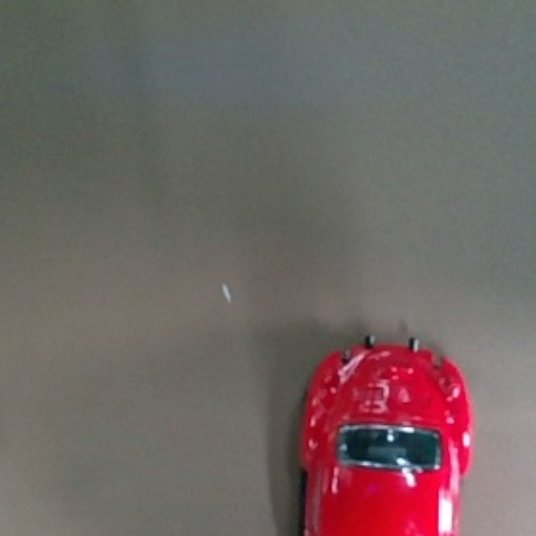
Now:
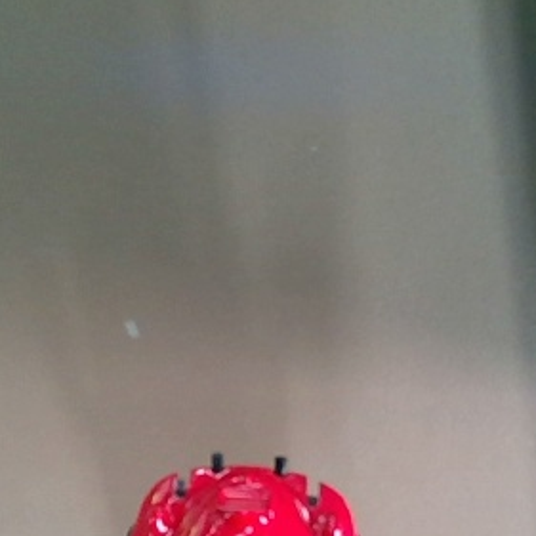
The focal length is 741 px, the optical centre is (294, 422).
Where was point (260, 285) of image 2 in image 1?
[354, 251]
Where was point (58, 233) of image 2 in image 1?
[154, 198]
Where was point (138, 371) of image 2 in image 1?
[228, 335]
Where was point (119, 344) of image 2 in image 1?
[210, 308]
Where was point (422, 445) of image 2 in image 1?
[503, 406]
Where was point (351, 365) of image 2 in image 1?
[439, 329]
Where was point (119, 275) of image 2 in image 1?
[214, 240]
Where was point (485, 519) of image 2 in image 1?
out of view
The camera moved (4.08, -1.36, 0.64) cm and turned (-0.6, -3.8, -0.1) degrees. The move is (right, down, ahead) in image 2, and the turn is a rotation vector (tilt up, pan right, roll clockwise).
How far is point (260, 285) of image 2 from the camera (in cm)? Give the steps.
Match in image 1: (354, 251)
Lens distortion: small
Corrected for the turn = (354, 251) rotated by (0.6, 3.8, 0.1) degrees = (404, 242)
Disparity in x = 404 − 260 = 144 px
Pixels from centre = 404 − 294 = 110 px
Depth = (focal length × move right − pixels from centre × move ahead) / disparity = (741 × 4.08 − 110 × 0.64) / 144 = (3023.28 − 70.4) / 144 = 2952.88 / 144 = 20.5 cm
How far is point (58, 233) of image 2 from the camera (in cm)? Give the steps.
Match in image 1: (154, 198)
Lens distortion: small
Corrected for the turn = (154, 198) rotated by (0.6, 3.8, 0.1) degrees = (204, 192)
Disparity in x = 204 − 58 = 146 px
Pixels from centre = 204 − 294 = -90 px
Depth = (focal length × move right − pixels from centre × move ahead) / disparity = (741 × 4.08 − (-90) × 0.64) / 146 = (3023.28 − (-57.6)) / 146 = 3080.88 / 146 = 21.1 cm
